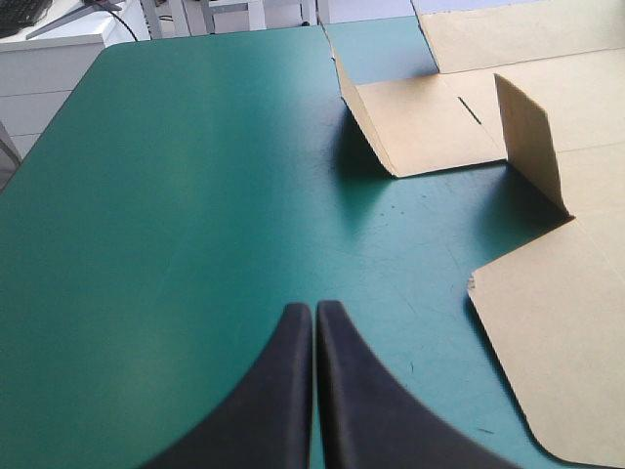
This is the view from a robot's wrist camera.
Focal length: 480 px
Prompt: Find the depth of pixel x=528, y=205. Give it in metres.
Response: approx. 0.393 m

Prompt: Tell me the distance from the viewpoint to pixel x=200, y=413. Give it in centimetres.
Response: approx. 27.7 cm

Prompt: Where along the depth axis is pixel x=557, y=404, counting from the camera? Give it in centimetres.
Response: approx. 26.7 cm

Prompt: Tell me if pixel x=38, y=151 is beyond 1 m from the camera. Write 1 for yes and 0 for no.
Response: 0

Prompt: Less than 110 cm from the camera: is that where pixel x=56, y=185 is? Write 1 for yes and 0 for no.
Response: 1

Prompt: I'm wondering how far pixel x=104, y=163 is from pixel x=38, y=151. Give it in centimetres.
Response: approx. 8.0 cm

